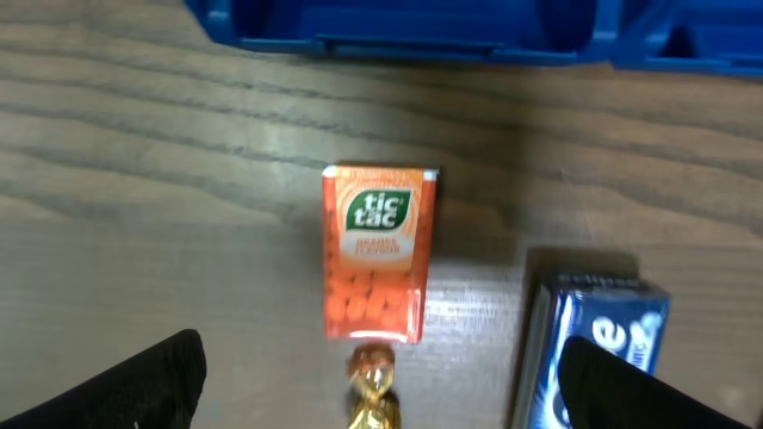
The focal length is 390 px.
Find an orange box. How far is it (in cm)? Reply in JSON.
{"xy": [377, 197], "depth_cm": 12.9}
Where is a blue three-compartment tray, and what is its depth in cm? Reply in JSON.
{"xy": [647, 35], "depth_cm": 8.7}
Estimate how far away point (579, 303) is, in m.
0.126
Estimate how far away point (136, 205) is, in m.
0.149
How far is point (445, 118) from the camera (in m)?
0.137
